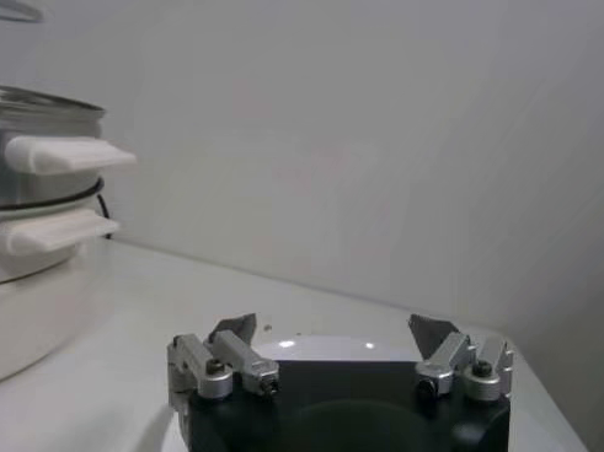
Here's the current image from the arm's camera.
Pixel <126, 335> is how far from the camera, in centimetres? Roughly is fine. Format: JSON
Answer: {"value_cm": 42}
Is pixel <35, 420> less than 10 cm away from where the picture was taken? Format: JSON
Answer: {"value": false}
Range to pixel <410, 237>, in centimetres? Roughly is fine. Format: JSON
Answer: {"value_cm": 60}
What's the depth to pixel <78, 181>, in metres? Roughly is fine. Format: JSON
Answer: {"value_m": 0.35}
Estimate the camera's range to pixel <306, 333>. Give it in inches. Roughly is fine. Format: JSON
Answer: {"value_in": 19}
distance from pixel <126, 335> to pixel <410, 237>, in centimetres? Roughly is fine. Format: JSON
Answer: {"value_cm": 40}
